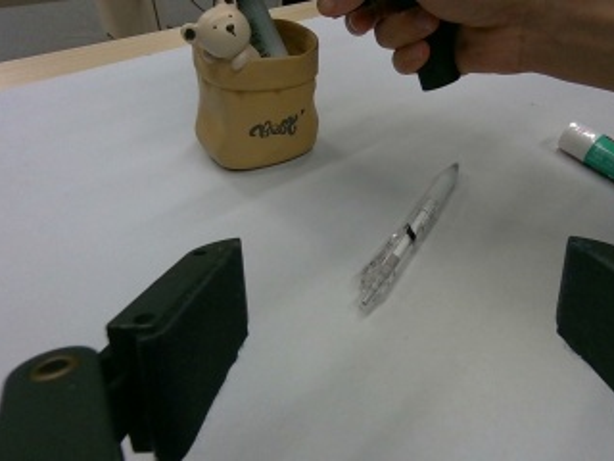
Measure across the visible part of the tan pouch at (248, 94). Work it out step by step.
Physical size ≈ 7.0 cm
Edges: (200, 94), (313, 94)
Size in the image = 313 − 200 = 113 px
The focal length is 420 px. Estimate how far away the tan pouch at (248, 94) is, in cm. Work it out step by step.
Depth = focal length × physical size ÷ size in the image = 420 × 7.0 ÷ 113 = 26.0 cm
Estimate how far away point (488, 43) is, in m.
0.22
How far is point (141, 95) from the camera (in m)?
0.34
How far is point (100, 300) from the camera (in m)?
0.20
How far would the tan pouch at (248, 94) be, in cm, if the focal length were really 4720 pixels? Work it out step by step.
Depth = focal length × physical size ÷ size in the image = 4720 × 7.0 ÷ 113 = 292.4 cm
